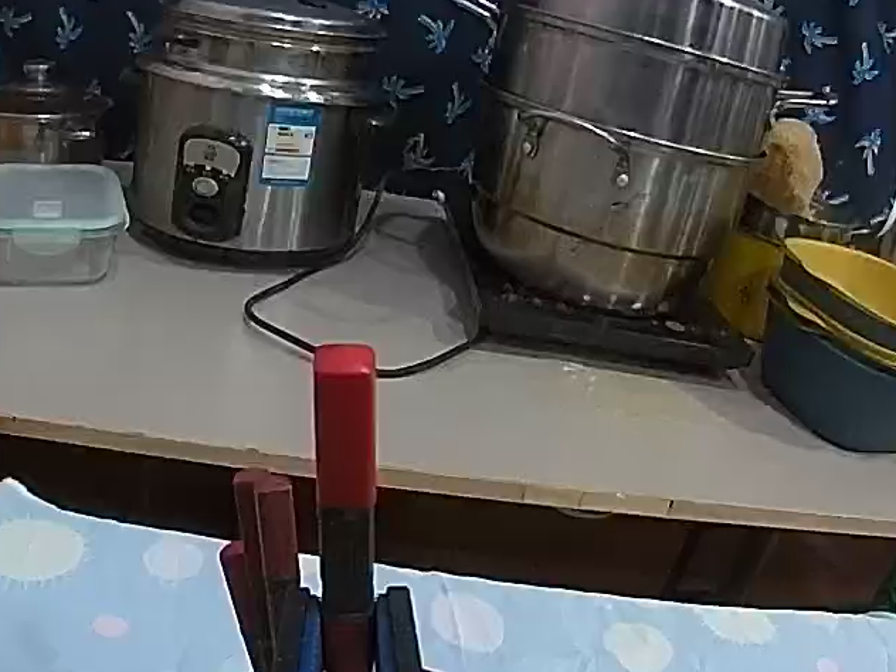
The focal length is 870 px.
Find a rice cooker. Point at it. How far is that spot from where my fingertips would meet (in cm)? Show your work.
Where the fingertips would meet: pixel (346, 611), depth ≈ 13.1 cm
Rice cooker: pixel (261, 94), depth ≈ 77.5 cm
Ahead = object depth − fingertip depth = 77.5 − 13.1 = 64.4 cm
Right of the fingertips ≈ -8.0 cm
Down from the fingertips ≈ -30.3 cm
Distance = √(ahead² + right² + down²) = √(64.4² + (-8.0)² + (-30.3)²) = 71.6 cm
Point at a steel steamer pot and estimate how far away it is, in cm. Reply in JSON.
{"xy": [631, 94], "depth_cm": 69.3}
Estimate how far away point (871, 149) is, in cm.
95.4
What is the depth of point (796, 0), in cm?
95.9
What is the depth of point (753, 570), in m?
0.797
